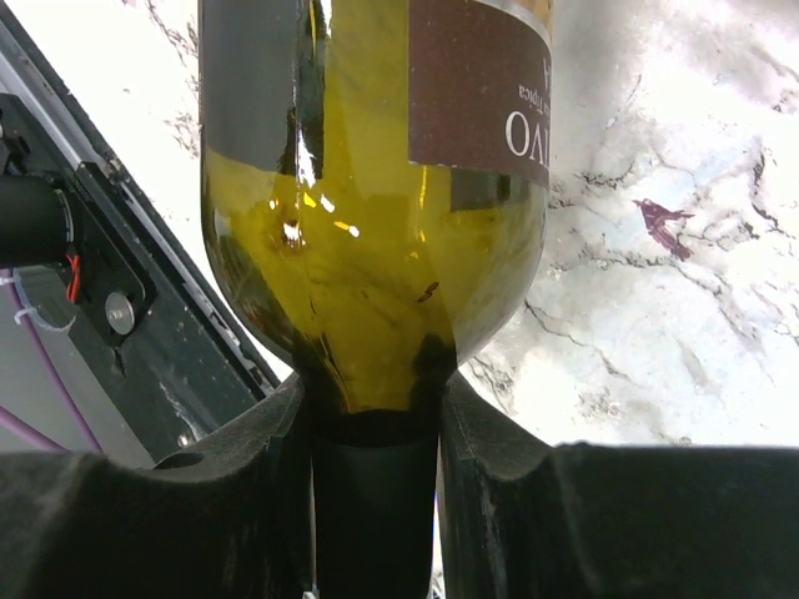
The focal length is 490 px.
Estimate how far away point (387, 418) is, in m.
0.11
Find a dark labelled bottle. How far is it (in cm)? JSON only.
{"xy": [376, 131], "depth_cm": 8.7}
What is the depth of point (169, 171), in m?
0.30
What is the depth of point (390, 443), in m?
0.11
